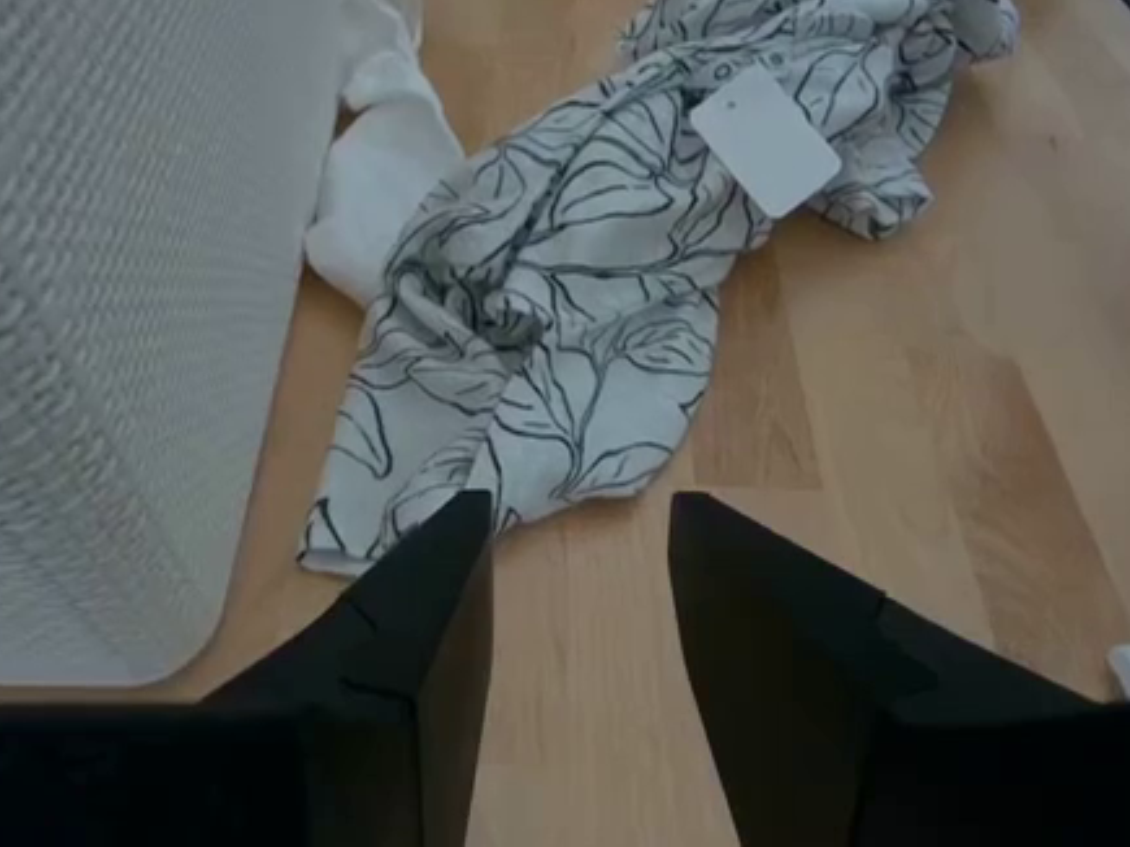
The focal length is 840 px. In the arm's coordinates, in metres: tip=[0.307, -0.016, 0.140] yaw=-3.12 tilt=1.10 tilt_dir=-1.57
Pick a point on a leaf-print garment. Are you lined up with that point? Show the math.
Leaf-print garment: at (577, 326)
Spot straight below the gripper: (527, 841)
Offset right in the image ≈ 0.017 m
Offset up in the image ≈ 0.148 m
Image right, in the arm's axes = (cos(yaw), sin(yaw)) = (cos(-3.12), sin(-3.12)) = (-1.000, -0.022)
Image up, in the arm's axes = (-sin(yaw), cos(yaw)) = (0.022, -1.000)
Move = offset right × image right + offset up × image up = 0.017 × (-1.000, -0.022) + 0.148 × (0.022, -1.000) = (-0.014, -0.148) m
Goal = tip + move = (0.307, -0.016) + (-0.014, -0.148) = (0.293, -0.164) m
Length of the move = √((-0.014)² + (-0.148)²) = 0.149 m
Lined up (within 0.02 m)? 0.149 ≥ 0.02, so no
